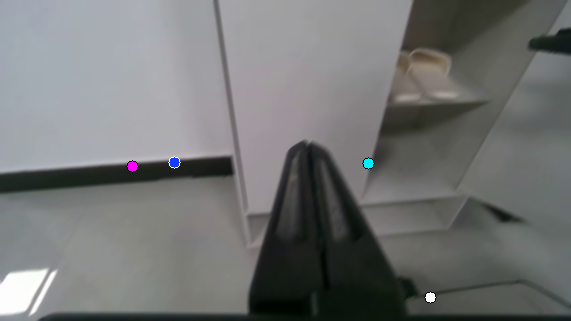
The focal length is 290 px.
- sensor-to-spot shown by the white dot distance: 44.4 cm
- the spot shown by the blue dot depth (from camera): 59.9 cm
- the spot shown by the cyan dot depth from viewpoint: 42.4 cm
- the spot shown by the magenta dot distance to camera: 59.2 cm
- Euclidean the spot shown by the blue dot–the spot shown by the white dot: 52.2 cm
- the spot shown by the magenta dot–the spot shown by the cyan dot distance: 46.6 cm
